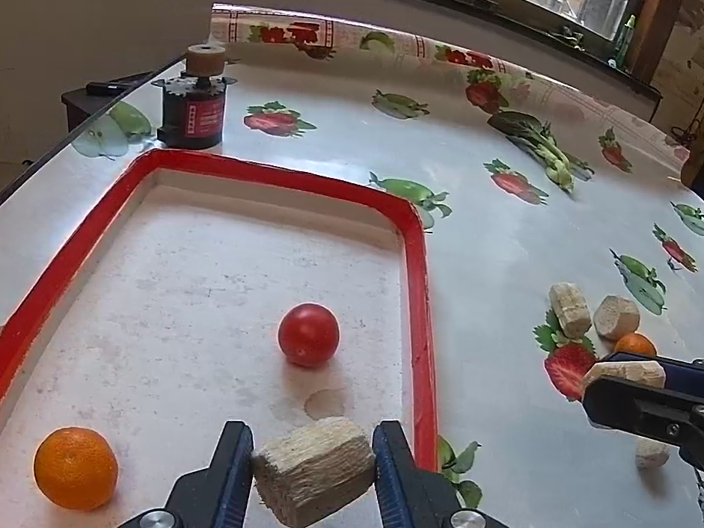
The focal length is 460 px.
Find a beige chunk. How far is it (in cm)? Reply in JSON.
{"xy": [310, 471], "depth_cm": 11.0}
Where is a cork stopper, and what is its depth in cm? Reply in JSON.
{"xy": [203, 59], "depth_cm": 33.7}
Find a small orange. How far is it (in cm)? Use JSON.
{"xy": [73, 461], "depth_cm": 15.5}
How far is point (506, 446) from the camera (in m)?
0.232
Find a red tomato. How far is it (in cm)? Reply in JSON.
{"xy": [306, 336], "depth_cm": 22.9}
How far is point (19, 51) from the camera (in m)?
1.263
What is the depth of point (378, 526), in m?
0.191
